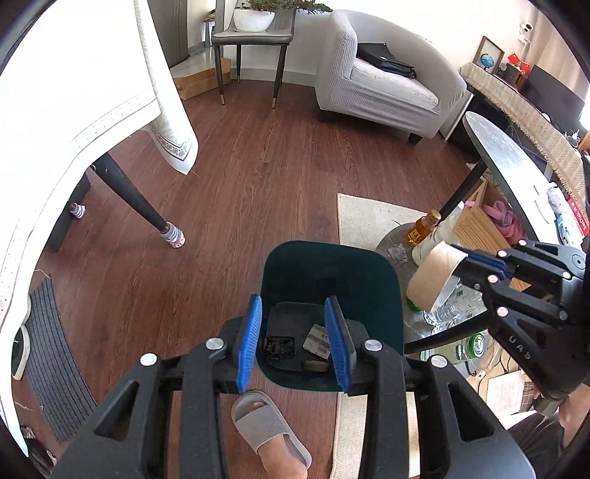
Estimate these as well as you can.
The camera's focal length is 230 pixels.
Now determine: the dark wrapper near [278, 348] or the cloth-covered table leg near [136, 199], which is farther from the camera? The dark wrapper is farther.
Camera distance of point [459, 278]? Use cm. Estimated at 12.6 cm.
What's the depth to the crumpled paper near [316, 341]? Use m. Looks like 0.521 m.
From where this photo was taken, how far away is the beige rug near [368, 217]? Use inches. Looks like 30.2 in.
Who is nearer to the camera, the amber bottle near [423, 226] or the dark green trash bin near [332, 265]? I'd say the dark green trash bin.
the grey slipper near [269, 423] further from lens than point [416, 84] Nope.
